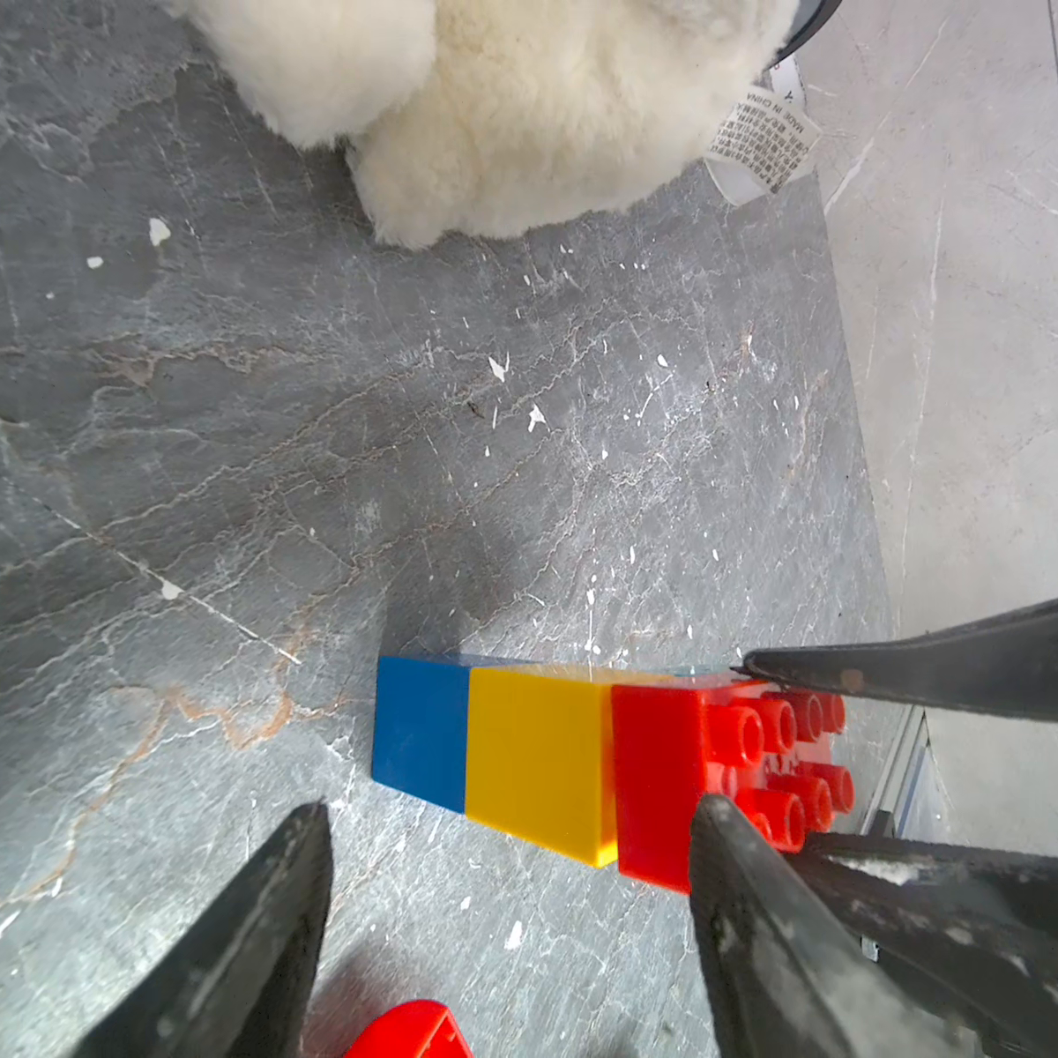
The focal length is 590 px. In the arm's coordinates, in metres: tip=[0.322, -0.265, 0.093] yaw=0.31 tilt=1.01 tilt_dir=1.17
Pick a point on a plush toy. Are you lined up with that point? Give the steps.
Plush toy: pixel (515, 115)
Going straight down, the gripper lands at: (289, 773)
Offset right in the picture ≈ 0.025 m
Offset up in the picture ≈ 0.164 m
Picture right, in the arm's axes = (cos(yaw), sin(yaw)) = (cos(0.31), sin(0.31)) = (0.952, 0.305)
Picture up, in the arm's axes = (-sin(yaw), cos(yaw)) = (-0.305, 0.952)
Move = offset right × picture right + offset up × picture up = 0.025 × (0.952, 0.305) + 0.164 × (-0.305, 0.952) = (-0.026, 0.164) m
New position = tip + move = (0.322, -0.265) + (-0.026, 0.164) = (0.296, -0.101) m
Distance to move = √((-0.026)² + 0.164²) = 0.166 m
Lined up (within 0.02 m)? 0.166 ≥ 0.02, so no
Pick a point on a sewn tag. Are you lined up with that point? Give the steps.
Sewn tag: pixel (762, 145)
Going straight down, the gripper lands at: (289, 773)
Offset right in the picture ≈ 0.096 m
Offset up in the picture ≈ 0.175 m
Picture right, in the arm's axes = (cos(yaw), sin(yaw)) = (cos(0.31), sin(0.31)) = (0.952, 0.305)
Picture up, in the arm's axes = (-sin(yaw), cos(yaw)) = (-0.305, 0.952)
Move = offset right × picture right + offset up × picture up = 0.096 × (0.952, 0.305) + 0.175 × (-0.305, 0.952) = (0.038, 0.196) m
New position = tip + move = (0.322, -0.265) + (0.038, 0.196) = (0.360, -0.069) m
Distance to move = √(0.038² + 0.196²) = 0.200 m
Lined up (within 0.02 m)? 0.200 ≥ 0.02, so no
